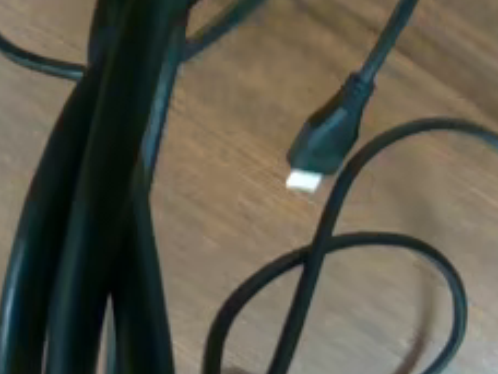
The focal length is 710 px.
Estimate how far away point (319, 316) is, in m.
0.354
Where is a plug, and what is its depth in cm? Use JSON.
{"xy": [326, 141], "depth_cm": 34.3}
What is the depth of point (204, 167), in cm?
35.3
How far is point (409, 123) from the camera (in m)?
0.337
